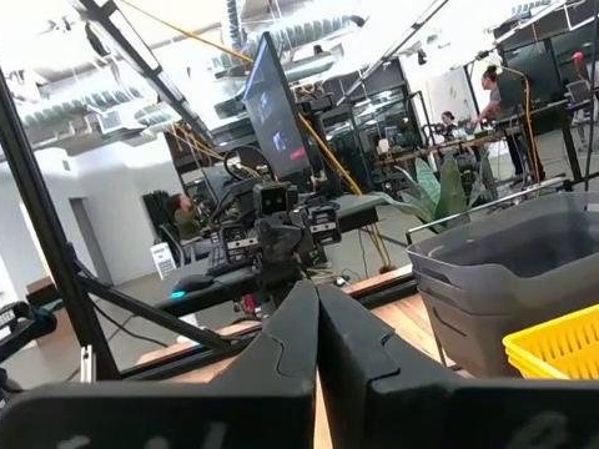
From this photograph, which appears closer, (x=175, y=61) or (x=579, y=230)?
(x=579, y=230)

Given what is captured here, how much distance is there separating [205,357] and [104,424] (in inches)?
30.22

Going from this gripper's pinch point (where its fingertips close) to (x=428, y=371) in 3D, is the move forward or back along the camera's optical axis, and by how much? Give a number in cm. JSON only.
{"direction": "back", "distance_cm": 4.9}

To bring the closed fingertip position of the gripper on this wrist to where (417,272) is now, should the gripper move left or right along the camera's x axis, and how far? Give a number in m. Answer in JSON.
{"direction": "right", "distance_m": 0.120}

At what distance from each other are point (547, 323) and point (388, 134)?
5369 millimetres

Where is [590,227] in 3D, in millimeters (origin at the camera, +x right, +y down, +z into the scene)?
(314, 3, 446)

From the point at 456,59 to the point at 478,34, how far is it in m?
0.375

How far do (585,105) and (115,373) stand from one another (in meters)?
5.285

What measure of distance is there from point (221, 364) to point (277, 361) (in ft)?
2.358

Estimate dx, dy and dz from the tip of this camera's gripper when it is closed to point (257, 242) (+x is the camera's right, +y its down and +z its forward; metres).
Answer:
(-0.070, 0.009, 0.504)

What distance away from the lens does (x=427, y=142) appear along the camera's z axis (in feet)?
17.365

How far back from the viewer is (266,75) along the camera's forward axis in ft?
3.797

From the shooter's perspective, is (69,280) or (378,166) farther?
(378,166)

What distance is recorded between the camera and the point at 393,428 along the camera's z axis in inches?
2.13

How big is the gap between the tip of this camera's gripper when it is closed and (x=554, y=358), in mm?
293

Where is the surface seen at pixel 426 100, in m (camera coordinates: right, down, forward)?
(1.634, -1.611, 5.305)

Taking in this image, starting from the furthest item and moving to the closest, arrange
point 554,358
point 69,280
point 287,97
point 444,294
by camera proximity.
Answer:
1. point 287,97
2. point 69,280
3. point 444,294
4. point 554,358

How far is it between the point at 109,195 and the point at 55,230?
5044 millimetres

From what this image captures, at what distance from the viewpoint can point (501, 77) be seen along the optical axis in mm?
4492

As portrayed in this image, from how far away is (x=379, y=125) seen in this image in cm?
544.6

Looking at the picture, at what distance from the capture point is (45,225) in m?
0.679

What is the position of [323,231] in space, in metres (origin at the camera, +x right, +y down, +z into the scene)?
(0.037, 0.011, 0.643)

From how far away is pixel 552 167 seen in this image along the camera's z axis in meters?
4.658

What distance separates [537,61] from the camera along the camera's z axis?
451.6 centimetres

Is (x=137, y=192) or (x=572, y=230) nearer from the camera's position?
(x=572, y=230)

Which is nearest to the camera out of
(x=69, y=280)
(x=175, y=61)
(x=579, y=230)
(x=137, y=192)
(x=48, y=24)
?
(x=579, y=230)

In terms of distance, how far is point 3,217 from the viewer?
16.370ft
